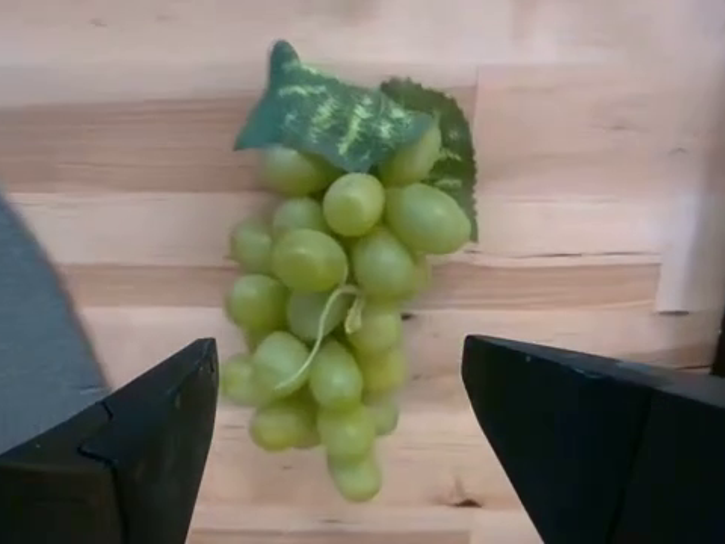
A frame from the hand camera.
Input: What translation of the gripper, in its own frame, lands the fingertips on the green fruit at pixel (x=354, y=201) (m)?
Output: 0.004 right, 0.027 up, 0.036 forward
